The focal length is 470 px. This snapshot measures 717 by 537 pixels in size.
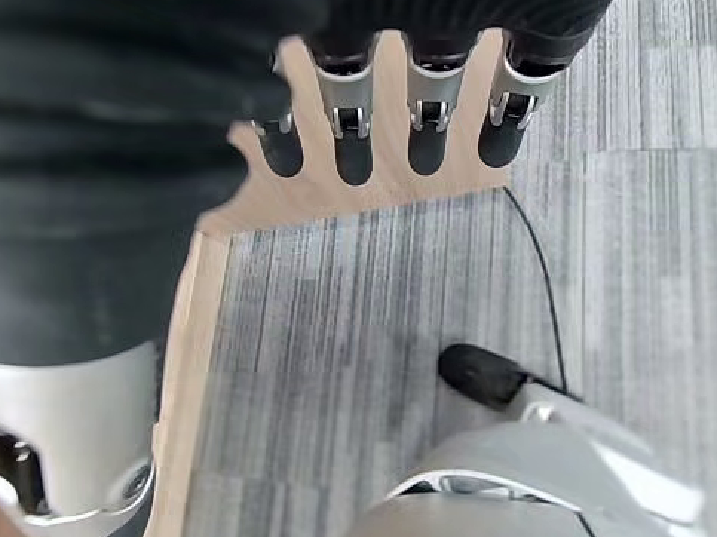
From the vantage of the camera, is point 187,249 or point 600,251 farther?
point 600,251

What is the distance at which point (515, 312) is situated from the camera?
2.026ft

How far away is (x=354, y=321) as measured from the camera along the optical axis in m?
0.652

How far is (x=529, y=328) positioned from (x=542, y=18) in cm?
56.8

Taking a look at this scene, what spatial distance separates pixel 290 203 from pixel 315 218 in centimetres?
6.1

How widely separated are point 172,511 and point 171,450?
0.083 m

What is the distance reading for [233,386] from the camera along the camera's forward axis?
662mm

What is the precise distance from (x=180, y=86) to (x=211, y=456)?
0.681m

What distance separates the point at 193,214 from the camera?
0.215ft

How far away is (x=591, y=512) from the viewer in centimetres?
14.2

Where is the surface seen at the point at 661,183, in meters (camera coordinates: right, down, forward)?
(0.393, -0.111, 0.625)

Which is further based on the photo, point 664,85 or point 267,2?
point 664,85

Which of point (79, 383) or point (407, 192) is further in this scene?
point (407, 192)

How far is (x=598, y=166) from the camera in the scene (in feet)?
2.119

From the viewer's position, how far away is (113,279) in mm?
59

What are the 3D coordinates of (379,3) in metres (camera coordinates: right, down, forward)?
(0.003, -0.043, 0.076)

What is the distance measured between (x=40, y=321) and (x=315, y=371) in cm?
60.2

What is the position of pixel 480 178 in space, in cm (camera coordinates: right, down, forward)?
(15.2, -11.3, 59.2)

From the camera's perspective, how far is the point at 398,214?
680 millimetres

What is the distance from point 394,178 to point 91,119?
52.8 cm

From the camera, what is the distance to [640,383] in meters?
0.571
